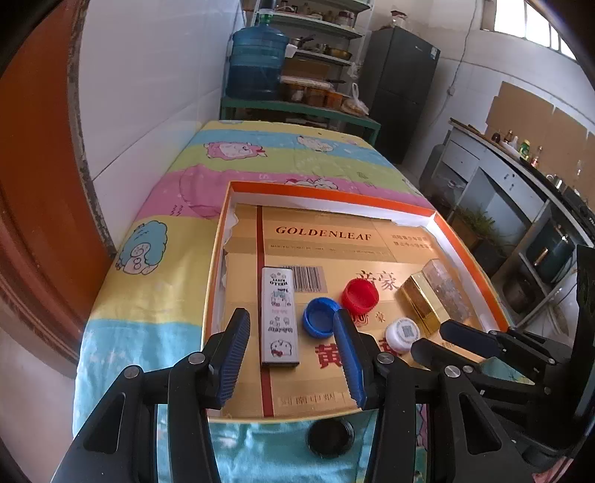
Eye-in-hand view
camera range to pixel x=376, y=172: 44.4 cm
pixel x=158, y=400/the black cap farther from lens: the black cap
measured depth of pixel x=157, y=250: 19.1 cm
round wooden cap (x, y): not in the image
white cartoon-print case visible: YES
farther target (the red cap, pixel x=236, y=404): the red cap
